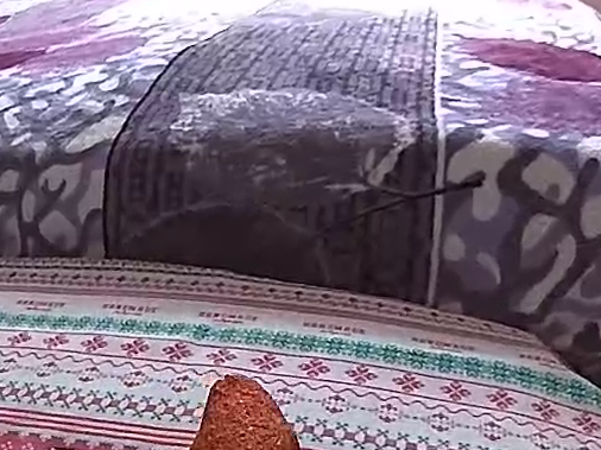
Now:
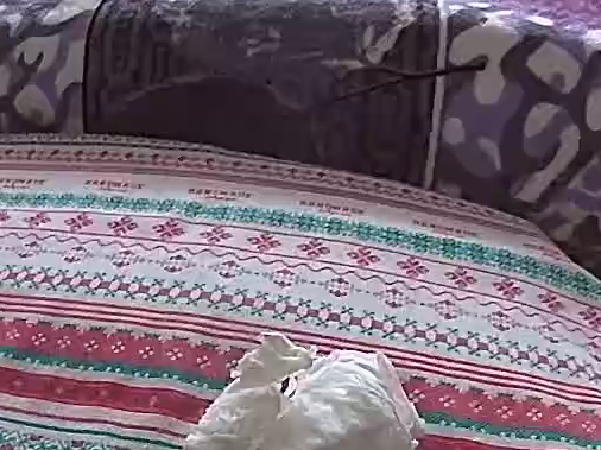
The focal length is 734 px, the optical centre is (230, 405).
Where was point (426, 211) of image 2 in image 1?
[426, 328]
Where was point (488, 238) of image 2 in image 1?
[485, 351]
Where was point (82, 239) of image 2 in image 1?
[96, 360]
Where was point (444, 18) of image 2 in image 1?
[442, 137]
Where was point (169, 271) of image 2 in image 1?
[175, 391]
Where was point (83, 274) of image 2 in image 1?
[96, 393]
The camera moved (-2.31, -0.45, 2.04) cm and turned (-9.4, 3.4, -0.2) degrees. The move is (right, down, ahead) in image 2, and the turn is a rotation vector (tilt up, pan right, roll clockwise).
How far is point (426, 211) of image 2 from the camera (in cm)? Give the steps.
In image 1: (426, 328)
Lens distortion: too large to triangulate
Estimated depth ≈ 44.2 cm
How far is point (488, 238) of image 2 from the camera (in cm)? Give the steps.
In image 1: (485, 351)
Lens distortion: too large to triangulate
Estimated depth ≈ 42.6 cm
